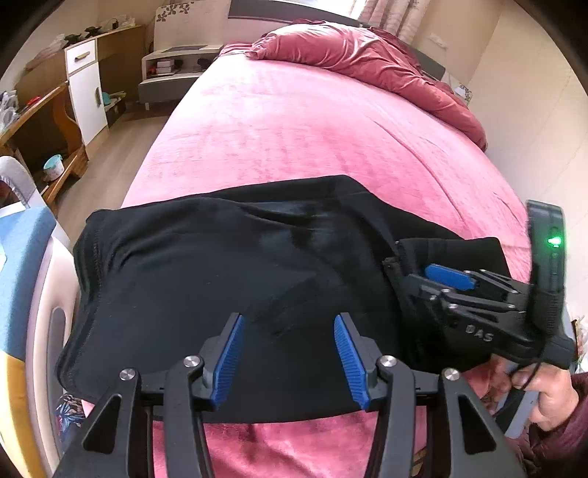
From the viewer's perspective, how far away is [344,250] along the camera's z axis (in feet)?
0.723

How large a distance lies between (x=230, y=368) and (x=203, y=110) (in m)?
0.444

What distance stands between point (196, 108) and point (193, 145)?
5.74 inches

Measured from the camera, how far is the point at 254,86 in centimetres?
44.9

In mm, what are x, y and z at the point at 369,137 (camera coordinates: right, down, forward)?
(161, -241, 393)

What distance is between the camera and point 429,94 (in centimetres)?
79.5

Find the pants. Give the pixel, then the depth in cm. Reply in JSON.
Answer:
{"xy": [228, 279], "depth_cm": 17.6}

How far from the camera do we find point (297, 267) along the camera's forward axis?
0.652 feet

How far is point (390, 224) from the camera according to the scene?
0.247m

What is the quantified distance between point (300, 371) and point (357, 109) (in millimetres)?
598

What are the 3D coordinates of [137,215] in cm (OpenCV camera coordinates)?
(-14.7, -3.9, 17.9)

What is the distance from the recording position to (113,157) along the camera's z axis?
830mm

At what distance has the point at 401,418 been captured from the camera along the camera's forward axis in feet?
0.153

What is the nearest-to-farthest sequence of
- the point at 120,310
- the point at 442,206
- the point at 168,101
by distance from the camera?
the point at 120,310, the point at 442,206, the point at 168,101

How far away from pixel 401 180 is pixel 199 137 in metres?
0.340

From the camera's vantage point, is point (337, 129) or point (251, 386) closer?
point (251, 386)

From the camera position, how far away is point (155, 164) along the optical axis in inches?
10.17

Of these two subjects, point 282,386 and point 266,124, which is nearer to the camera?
point 282,386

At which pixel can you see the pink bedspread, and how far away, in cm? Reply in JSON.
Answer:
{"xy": [294, 121], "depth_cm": 36.0}
